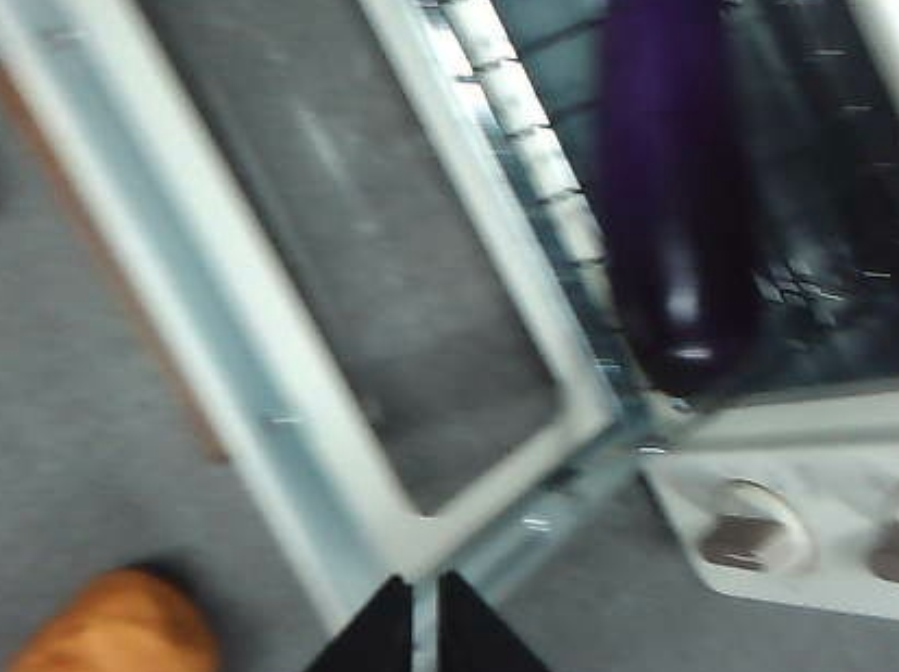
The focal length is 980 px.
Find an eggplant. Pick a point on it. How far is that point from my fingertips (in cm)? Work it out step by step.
Where the fingertips would meet: at (427, 604), depth ≈ 12.3 cm
Eggplant: at (675, 196), depth ≈ 31.0 cm
Forward = object depth - fingertip depth = 31.0 - 12.3 = 18.7 cm
Right of the fingertips ≈ 8.0 cm
Down from the fingertips ≈ -8.4 cm
Straight-line distance = sqrt(forward^2 + right^2 + down^2) = sqrt(18.7^2 + 8.0^2 + (-8.4)^2) = 22.0 cm
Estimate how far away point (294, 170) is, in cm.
37.2
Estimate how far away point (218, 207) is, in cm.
23.4
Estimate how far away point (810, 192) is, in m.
0.421
